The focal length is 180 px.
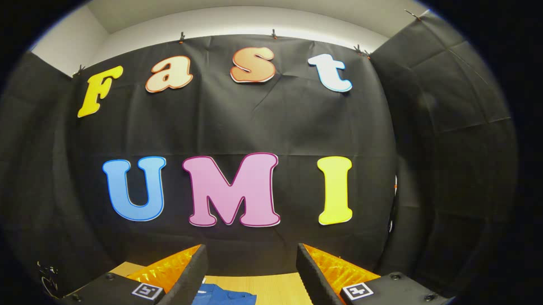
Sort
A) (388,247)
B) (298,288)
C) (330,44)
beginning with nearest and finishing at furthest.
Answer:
(298,288) → (388,247) → (330,44)

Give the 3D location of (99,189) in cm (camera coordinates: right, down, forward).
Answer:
(-77.5, 17.0, 50.8)

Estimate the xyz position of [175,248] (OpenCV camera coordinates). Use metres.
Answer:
(-0.392, 0.452, 0.567)

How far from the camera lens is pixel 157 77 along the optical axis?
644mm

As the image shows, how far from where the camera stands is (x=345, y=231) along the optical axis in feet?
2.237

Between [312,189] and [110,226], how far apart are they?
3.097ft

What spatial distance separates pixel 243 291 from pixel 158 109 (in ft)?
3.056

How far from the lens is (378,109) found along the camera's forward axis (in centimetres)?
79.1

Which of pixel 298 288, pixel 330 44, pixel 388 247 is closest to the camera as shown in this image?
pixel 298 288

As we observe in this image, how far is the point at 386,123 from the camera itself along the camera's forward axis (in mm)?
790

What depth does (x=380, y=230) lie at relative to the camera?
28.09 inches

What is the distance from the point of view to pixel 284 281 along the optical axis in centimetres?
58.2

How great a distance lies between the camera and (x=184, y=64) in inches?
26.74

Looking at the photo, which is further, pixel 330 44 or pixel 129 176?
pixel 330 44

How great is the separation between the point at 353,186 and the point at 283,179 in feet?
1.055

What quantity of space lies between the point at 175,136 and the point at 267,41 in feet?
2.331

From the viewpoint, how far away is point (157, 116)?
2.033ft

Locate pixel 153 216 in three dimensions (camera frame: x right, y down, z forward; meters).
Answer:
(-0.467, 0.283, 0.556)

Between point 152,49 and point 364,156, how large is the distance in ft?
4.060

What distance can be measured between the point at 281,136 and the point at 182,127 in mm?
389

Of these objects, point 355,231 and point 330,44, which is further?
point 330,44

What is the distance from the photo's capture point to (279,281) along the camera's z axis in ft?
1.925
